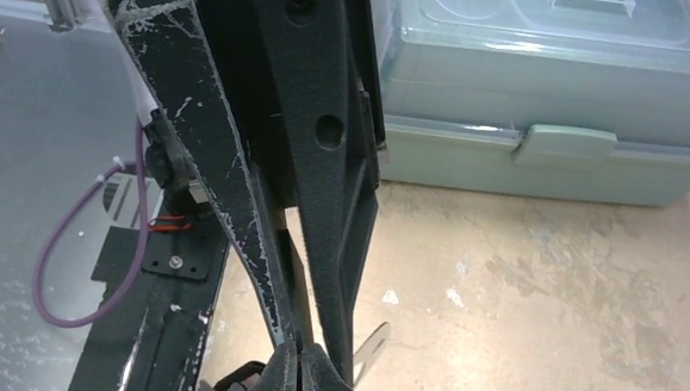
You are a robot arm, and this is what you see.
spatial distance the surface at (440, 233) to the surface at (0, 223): 49 cm
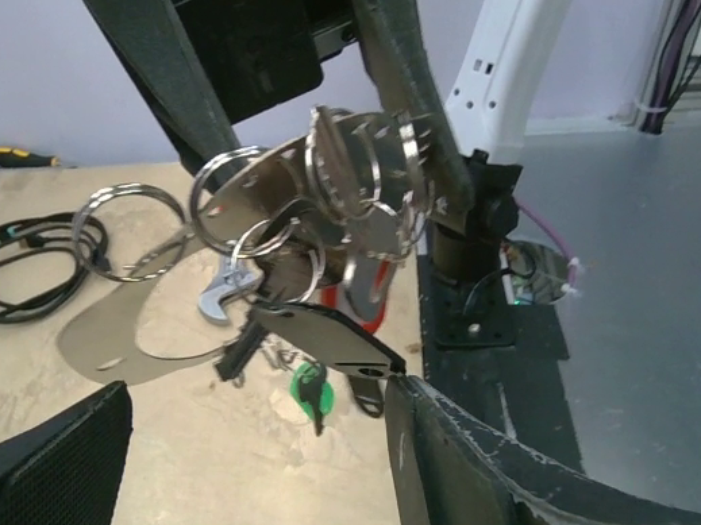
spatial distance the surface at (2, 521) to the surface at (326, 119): 8 cm
